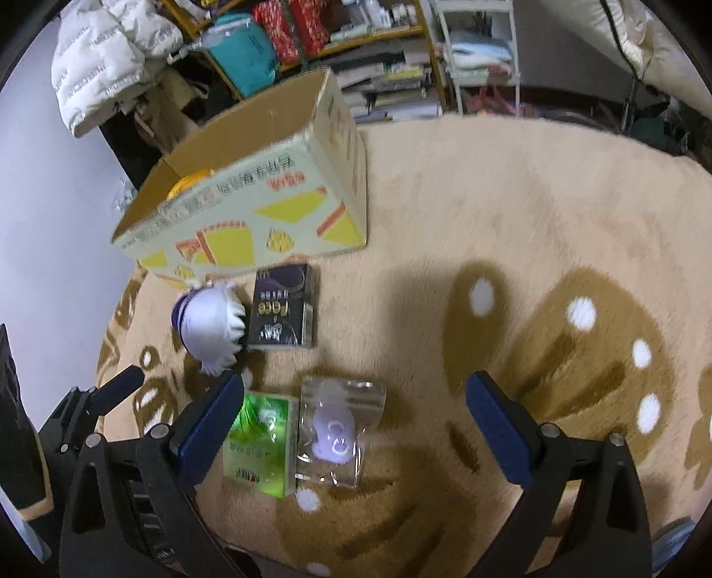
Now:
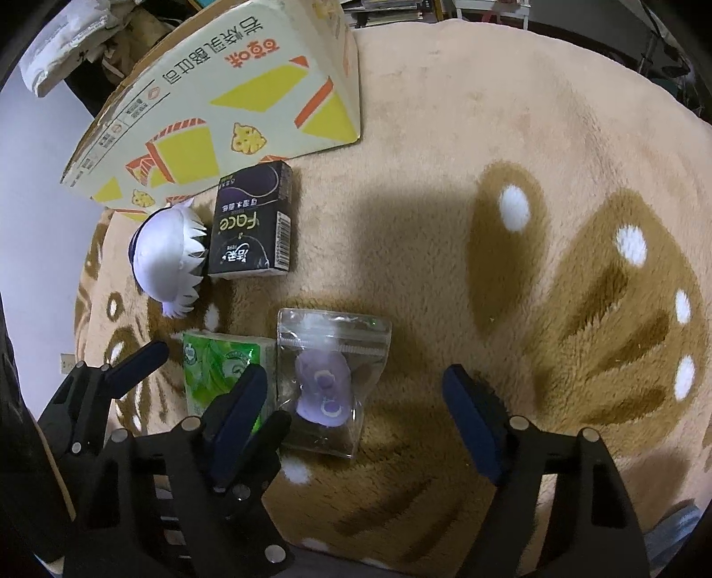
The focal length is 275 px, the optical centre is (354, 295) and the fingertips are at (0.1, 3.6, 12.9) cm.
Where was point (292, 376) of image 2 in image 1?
[311, 425]
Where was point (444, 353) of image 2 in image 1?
[425, 409]
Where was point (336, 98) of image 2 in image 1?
[347, 216]
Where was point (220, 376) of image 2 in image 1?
[255, 421]
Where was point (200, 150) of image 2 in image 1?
[241, 245]
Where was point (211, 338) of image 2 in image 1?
[249, 393]
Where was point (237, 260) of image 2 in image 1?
[273, 338]
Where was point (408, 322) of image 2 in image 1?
[399, 386]
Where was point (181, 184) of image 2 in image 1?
[220, 266]
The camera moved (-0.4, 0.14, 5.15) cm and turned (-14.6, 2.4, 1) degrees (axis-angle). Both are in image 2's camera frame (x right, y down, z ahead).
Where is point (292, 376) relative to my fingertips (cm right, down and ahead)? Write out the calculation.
Same point in image 1: (311, 425)
Lens distortion: too large to triangulate
Depth by eye: about 13.7 cm
Right of the camera: about -3.2 cm
Down from the camera: about 4.2 cm
From the fingertips = (right, down, depth) - fingertips = (-3.2, 4.2, 13.7) - (0.1, 3.6, 12.9) = (-3.3, 0.6, 0.8) cm
Between the fingers? maybe
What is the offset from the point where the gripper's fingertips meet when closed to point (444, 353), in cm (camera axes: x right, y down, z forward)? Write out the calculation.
Same point in image 1: (425, 409)
Lens distortion: small
With the camera's turn undone = (425, 409) rotated by (14.6, -2.4, -1) degrees = (410, 332)
Disparity in x = 410 - 444 = -34 px
Pixels from centre = 410 - 354 = 56 px
Depth = (focal length * move right - pixels from centre * move ahead) / disparity = (275 * (-0.4) - 56 * 5.15) / (-34) = (-110 - 288.4) / (-34) = -398.4 / (-34) = 11.7 cm
Right of the camera: about 4.0 cm
Down from the camera: about 2.6 cm
From the fingertips = (right, down, depth) - fingertips = (4.0, 2.6, 11.7) - (0.1, 3.6, 12.9) = (3.9, -1.0, -1.2) cm
Between the fingers? maybe
